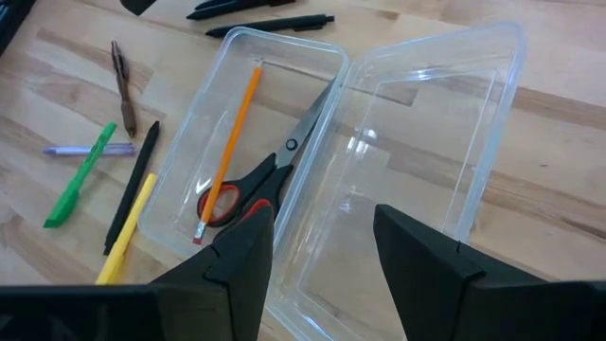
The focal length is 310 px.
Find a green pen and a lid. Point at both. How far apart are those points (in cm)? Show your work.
Green pen: at (58, 217), depth ≈ 32.7 cm
Lid: at (418, 114), depth ≈ 26.1 cm
Offset in the image plane ≈ 37.4 cm
Depth offset = 32.7 - 26.1 = 6.6 cm
Total distance = √(offset in the image plane² + depth offset²) = √(37.4² + 6.6²) = 38.0 cm
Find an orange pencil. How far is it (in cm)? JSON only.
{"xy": [230, 147], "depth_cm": 28.9}
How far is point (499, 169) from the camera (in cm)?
23.4
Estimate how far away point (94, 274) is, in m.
0.308
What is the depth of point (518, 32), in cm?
25.5
